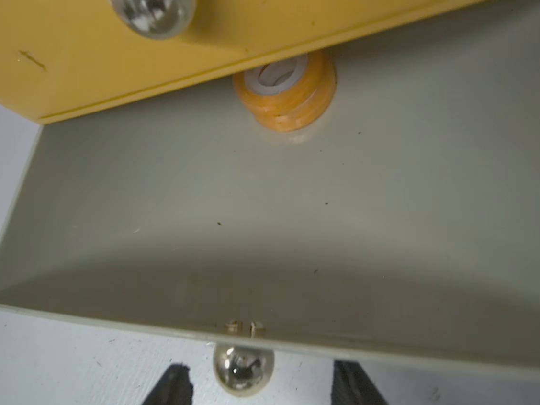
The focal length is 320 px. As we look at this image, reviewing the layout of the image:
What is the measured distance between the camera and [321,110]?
15.9cm

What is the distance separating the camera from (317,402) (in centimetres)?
15.8

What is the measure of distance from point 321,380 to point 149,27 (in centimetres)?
15.5

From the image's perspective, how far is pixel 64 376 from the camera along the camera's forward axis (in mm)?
202

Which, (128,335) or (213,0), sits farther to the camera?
(128,335)

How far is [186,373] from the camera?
9.1 cm

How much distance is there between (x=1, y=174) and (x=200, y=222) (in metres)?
0.29

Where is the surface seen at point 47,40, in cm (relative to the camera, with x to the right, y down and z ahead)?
(-7.4, -5.1, 9.8)

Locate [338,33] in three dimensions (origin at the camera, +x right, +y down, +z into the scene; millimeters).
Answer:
(19, -45, 93)

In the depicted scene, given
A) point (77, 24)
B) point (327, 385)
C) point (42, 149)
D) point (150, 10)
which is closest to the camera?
point (150, 10)

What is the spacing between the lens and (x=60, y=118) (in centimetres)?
13.1

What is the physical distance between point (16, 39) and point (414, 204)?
0.15 meters

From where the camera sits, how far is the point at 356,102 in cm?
15.6

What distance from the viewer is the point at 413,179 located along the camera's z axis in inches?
5.37

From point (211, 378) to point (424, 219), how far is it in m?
0.13

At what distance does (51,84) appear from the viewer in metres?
0.12

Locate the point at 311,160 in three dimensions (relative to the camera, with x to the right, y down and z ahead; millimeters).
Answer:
(20, -19, 157)

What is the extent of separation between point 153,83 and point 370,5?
7.4cm

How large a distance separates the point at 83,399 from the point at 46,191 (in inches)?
5.18

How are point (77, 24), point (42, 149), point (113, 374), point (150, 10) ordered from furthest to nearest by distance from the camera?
point (113, 374) > point (42, 149) > point (77, 24) > point (150, 10)

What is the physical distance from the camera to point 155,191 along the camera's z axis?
16.9 cm

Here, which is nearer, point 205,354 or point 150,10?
point 150,10
